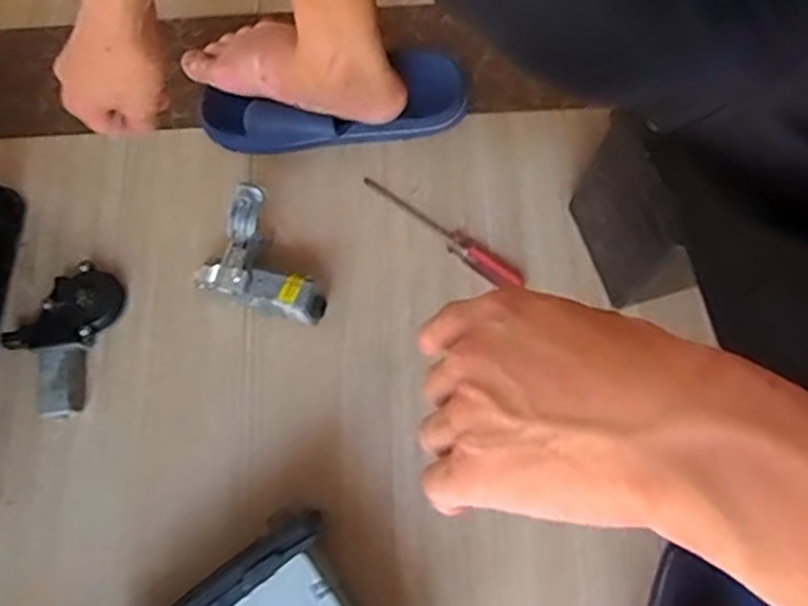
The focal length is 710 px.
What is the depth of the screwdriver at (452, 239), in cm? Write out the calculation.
Edges: (367, 177), (520, 287)
Physical size across the line of sight: about 19.3 cm
Size in the image = sqrt((520 - 367)^2 + (287 - 177)^2) = 188 px
Distance from the camera = focal length * physical size / size in the image = 710 * 19.3 / 188 = 72.9 cm
